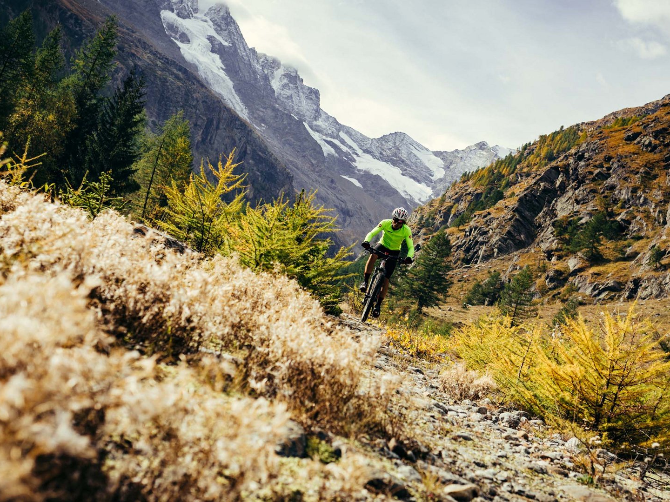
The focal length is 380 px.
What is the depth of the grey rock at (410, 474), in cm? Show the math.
Edges: (397, 467), (421, 479)
True span ~ 22.2 cm
Span in pixels = sqrt((421 - 397)**2 + (479 - 467)**2) = 27 px
Distance from the camera = focal length * true span / span in pixels = 380 * 22.2 / 27 = 312.4 cm
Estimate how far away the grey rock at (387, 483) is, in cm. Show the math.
Edges: (366, 481), (410, 495)
True span ~ 33.1 cm
Span in pixels = sqrt((410 - 366)**2 + (495 - 481)**2) = 46 px
Distance from the camera = focal length * true span / span in pixels = 380 * 33.1 / 46 = 273.4 cm
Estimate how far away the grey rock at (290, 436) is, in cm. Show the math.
Edges: (290, 419), (290, 457)
True span ~ 27.6 cm
Span in pixels = 457 - 419 = 38 px
Distance from the camera = focal length * true span / span in pixels = 380 * 27.6 / 38 = 276.0 cm
